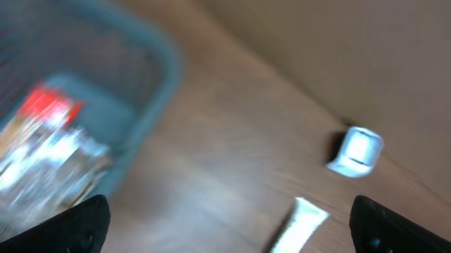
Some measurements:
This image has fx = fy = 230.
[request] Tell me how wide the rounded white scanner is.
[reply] approx. 110 millimetres
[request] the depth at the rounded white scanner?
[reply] approx. 609 millimetres
